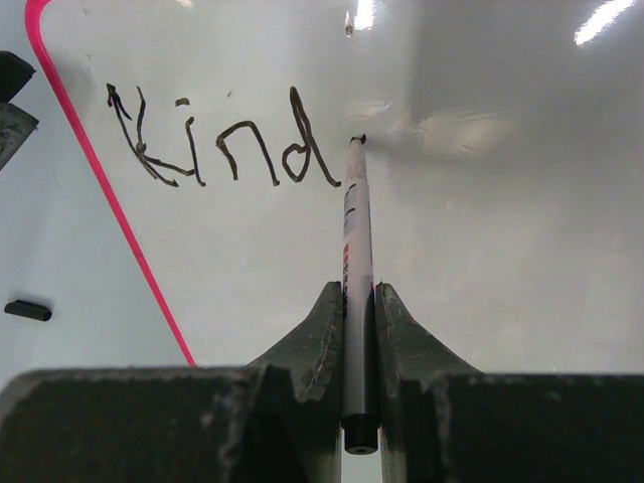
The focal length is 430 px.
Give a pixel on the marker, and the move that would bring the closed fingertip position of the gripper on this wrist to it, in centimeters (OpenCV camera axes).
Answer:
(356, 243), offset (-0.2, -1.7, 0.0)

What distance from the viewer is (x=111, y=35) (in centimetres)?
19.2

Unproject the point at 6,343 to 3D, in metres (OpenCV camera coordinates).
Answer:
(-0.303, 0.099, 0.445)

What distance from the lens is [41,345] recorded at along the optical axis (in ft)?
1.43

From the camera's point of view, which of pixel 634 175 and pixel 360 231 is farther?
pixel 634 175

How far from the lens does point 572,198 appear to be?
0.620 ft

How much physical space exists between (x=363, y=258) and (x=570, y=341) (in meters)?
0.17

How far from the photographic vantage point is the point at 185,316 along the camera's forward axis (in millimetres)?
306

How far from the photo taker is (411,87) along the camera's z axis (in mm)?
175

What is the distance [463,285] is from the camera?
23.5 centimetres

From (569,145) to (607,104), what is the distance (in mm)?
21

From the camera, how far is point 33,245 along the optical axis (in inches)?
17.86

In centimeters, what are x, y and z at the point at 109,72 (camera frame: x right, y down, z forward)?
(-9.5, -7.5, 20.3)

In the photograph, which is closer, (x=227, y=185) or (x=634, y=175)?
(x=634, y=175)

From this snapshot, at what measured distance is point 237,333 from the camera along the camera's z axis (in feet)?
1.00

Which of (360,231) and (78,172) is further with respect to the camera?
(78,172)

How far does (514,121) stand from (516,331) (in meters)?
0.13

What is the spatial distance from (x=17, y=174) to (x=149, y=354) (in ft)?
0.77
